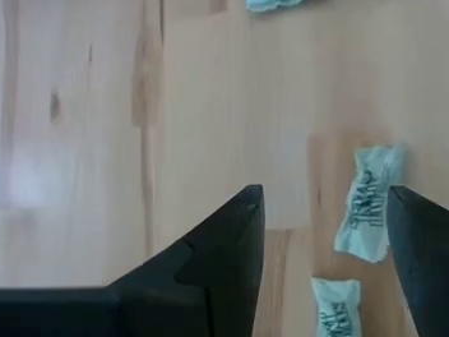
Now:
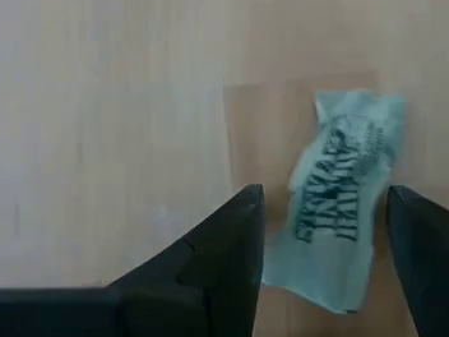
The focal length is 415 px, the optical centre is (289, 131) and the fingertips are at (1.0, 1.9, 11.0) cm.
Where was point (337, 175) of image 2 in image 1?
[368, 194]
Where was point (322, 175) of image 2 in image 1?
[360, 194]
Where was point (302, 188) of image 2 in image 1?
[351, 202]
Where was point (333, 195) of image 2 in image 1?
[367, 204]
